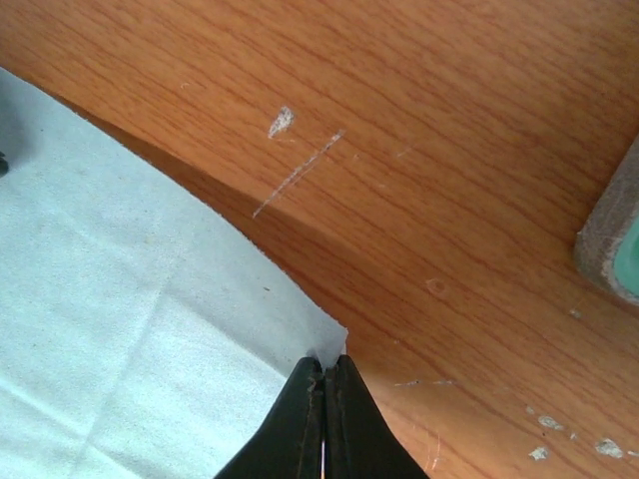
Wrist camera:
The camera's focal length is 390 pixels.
### I'd like the distance from the camera to the point at (x=306, y=312). Give it in centimetres. Return JSON.
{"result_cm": 10.1}

### I'd like the distance from the camera to the pale blue cloth seen at (x=120, y=329). Give it in centimetres. Return JSON.
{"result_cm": 10.9}

### I'd like the distance from the camera to the point at (x=342, y=76). Give it in centimetres. Return JSON.
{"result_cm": 9.0}

### I'd like the distance from the camera to the point at (x=411, y=453). Give it in centimetres. Return JSON.
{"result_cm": 10.4}

### I'd like the distance from the camera to the point at (x=385, y=344). Give it in centimetres. Return JSON.
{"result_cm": 10.0}

